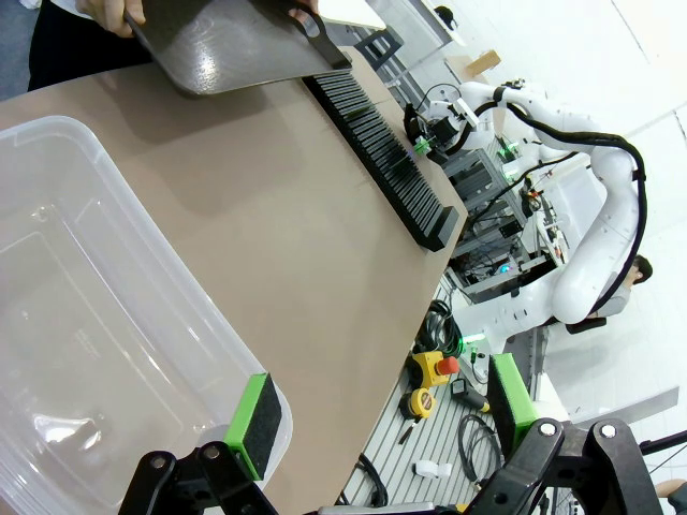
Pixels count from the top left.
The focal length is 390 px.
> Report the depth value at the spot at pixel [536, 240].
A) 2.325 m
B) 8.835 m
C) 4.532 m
A)
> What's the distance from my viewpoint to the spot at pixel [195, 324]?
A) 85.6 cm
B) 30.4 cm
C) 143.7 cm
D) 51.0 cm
B)
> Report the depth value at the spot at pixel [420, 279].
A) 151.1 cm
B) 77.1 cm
B)
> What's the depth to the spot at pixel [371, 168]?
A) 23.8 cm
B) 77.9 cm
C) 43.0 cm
B)
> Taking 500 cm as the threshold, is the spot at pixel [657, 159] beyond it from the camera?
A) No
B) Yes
A)
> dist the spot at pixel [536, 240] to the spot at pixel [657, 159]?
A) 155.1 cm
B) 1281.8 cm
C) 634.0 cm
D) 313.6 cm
A)
